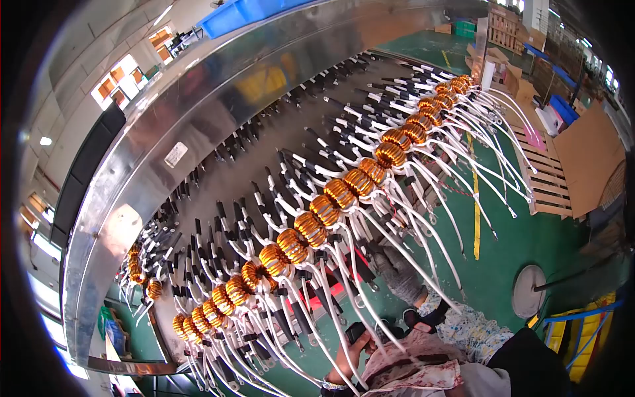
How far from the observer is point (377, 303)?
1123 mm

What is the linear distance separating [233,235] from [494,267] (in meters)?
1.51

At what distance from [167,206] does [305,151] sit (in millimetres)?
613

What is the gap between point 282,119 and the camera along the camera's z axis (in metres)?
0.77

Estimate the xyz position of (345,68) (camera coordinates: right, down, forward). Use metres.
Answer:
(0.076, -0.593, 0.790)

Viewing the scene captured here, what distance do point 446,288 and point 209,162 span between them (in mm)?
1466

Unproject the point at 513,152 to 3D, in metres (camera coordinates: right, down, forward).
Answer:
(0.564, -0.140, 0.418)

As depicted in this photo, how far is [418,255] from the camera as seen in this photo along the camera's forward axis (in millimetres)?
1144

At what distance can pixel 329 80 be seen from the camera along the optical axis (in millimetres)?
767

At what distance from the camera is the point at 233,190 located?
59.0 cm

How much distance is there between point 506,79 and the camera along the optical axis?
165.1 cm

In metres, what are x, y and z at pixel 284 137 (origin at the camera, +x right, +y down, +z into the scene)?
(-0.151, -0.207, 0.665)

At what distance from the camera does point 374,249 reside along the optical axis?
1.278 feet

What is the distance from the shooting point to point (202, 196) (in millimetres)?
643

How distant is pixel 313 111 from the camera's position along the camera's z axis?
69.6cm
